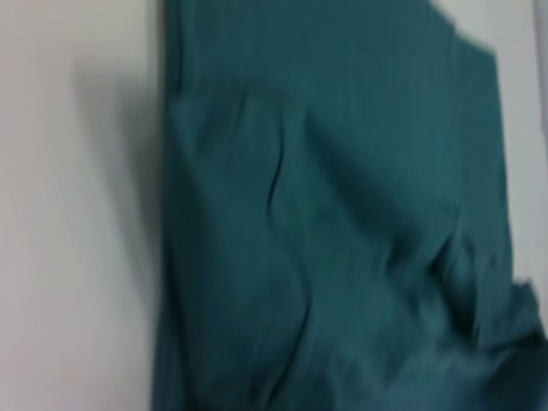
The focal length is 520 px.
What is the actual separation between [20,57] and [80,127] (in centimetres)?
3.0

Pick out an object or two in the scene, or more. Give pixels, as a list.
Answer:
- shirt (342, 215)

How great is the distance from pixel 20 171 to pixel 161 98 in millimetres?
70

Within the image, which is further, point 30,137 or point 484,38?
point 484,38

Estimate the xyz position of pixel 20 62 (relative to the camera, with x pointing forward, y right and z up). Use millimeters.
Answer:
(174, -82, 48)

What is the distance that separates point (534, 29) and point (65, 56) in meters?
0.948

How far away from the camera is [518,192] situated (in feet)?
2.269

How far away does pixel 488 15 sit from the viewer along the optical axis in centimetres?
67.0

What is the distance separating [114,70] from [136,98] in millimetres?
14

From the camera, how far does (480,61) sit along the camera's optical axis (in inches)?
23.30

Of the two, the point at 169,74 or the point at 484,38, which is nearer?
the point at 169,74

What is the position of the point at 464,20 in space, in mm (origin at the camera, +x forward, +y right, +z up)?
(583, 217, 209)

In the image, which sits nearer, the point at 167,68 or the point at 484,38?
the point at 167,68

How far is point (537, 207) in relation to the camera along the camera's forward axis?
77.1 cm

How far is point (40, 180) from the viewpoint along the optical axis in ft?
0.585

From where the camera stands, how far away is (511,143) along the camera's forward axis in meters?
0.693

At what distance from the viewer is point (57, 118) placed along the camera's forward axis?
0.184 meters

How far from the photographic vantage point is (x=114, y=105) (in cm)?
20.3
